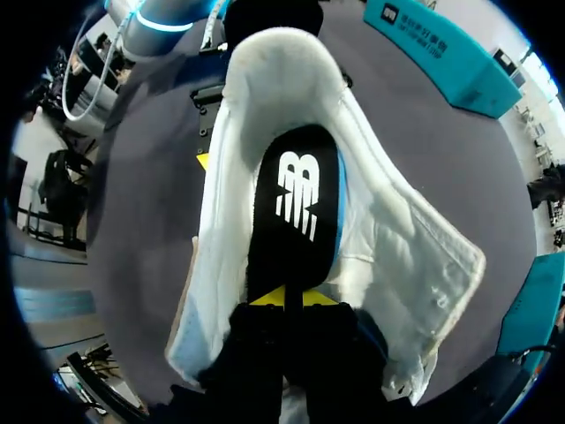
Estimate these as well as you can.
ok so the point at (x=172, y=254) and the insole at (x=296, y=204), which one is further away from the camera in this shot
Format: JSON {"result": "point at (x=172, y=254)"}
